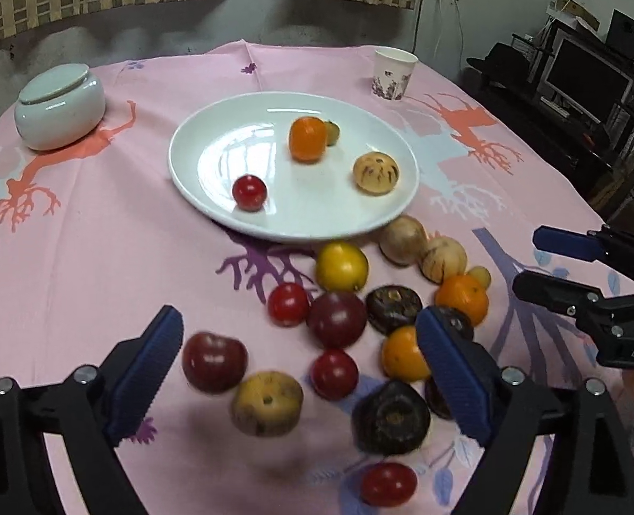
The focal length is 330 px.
<question>dist the surface at [236, 120] to the surface at [493, 85] (meters)?</question>
<answer>1.297 meters</answer>
<question>Quick one: depth of the surface at [514, 358] (meters)?</question>
<answer>0.231 meters</answer>
<question>For this image, is the surface at [361, 86] less than 0.29 meters away from the camera? Answer yes or no.</question>
<answer>No</answer>
<question>Can you tell me whether the surface at [160, 342] or the surface at [493, 85] is closer to the camera?</question>
<answer>The surface at [160, 342]</answer>
<question>If you measured straight from the surface at [514, 358] to the surface at [160, 342] with a ruler, what would you get (meters)?</question>
<answer>0.264 meters</answer>
